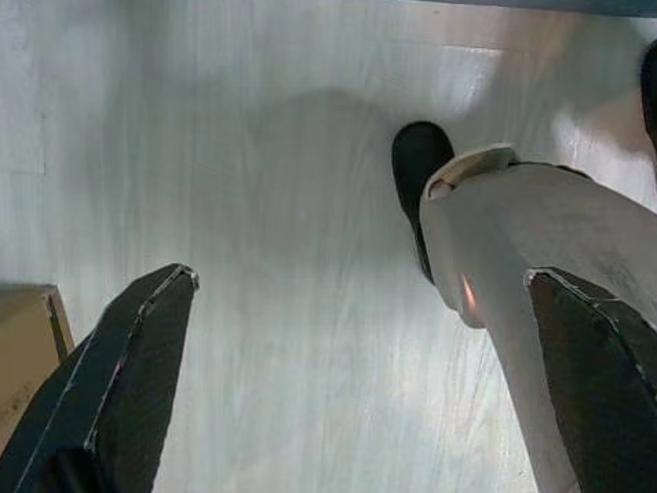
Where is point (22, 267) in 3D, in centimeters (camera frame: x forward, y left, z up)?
(68.6, 37.6, -2.6)

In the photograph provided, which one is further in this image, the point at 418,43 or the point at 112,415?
the point at 418,43

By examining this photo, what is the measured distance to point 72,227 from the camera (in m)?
0.672

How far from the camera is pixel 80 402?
7.1 cm

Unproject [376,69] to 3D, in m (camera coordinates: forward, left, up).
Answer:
(0.611, -0.053, 0.195)

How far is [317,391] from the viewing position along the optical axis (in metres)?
0.715

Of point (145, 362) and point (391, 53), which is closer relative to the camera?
point (145, 362)

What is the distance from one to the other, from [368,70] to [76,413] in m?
0.588

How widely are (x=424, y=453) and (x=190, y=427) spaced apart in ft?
1.005

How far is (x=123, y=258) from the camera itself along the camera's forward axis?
68.1 cm

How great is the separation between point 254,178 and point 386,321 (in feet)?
0.767

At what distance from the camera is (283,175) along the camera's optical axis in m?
0.647

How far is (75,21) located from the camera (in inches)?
23.68

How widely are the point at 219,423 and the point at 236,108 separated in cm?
40.0

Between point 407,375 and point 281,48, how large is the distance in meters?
0.419

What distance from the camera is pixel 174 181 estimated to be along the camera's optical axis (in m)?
0.654

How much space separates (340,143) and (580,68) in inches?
10.70

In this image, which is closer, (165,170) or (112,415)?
(112,415)

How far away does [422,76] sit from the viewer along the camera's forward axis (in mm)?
612

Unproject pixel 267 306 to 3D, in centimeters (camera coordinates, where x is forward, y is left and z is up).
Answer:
(68.7, 7.4, -7.2)

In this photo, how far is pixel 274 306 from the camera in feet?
2.251
